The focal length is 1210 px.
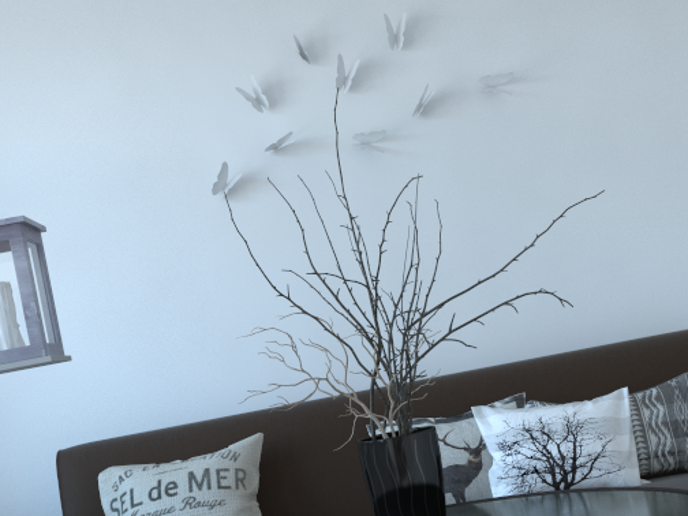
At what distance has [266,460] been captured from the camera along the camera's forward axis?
12.0ft

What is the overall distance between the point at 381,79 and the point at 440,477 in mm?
1755

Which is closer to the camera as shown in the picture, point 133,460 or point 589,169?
point 133,460

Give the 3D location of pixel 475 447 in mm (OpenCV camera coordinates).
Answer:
(377, 540, 3423)

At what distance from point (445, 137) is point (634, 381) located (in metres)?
1.00

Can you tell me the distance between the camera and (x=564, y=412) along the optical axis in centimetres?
340

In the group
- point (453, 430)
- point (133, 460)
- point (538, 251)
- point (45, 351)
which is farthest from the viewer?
point (538, 251)

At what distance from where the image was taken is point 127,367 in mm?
3968

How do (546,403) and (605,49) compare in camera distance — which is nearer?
(546,403)

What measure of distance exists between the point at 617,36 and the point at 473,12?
1.56 ft

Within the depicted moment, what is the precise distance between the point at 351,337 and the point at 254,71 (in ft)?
3.03

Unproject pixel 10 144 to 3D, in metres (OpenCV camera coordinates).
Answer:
(-1.09, -0.37, 4.03)

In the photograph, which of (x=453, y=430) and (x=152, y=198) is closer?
(x=453, y=430)

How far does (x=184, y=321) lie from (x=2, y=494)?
0.83 meters

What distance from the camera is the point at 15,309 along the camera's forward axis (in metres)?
2.62

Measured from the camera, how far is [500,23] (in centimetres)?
402

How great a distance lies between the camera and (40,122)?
13.2 ft

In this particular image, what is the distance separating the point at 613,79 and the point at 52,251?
6.28 ft

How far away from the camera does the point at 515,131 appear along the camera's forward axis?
13.1 ft

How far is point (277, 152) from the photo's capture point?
13.1 ft

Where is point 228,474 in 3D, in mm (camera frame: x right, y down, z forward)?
(-338, 633, 3511)

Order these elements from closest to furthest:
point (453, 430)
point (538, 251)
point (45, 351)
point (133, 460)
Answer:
1. point (45, 351)
2. point (453, 430)
3. point (133, 460)
4. point (538, 251)

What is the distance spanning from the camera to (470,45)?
158 inches
